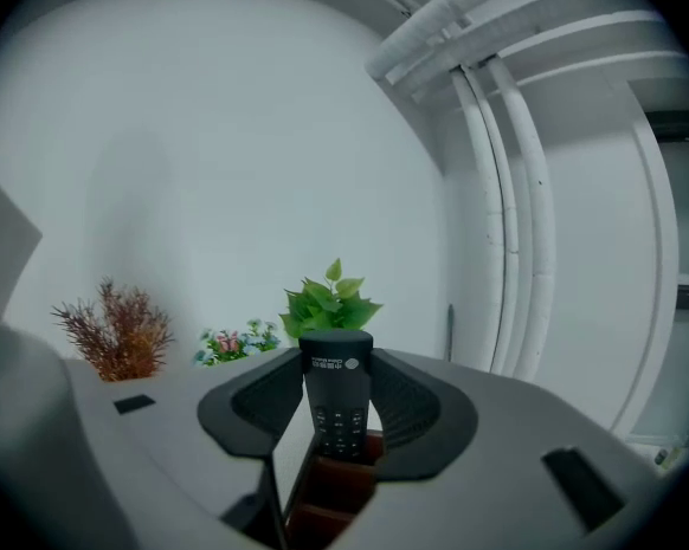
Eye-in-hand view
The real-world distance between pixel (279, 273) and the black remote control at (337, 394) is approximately 39.8 centimeters.
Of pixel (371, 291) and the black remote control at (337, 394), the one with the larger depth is pixel (371, 291).
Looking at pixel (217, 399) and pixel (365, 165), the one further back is pixel (365, 165).
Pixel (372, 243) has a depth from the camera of 62.5 centimeters.
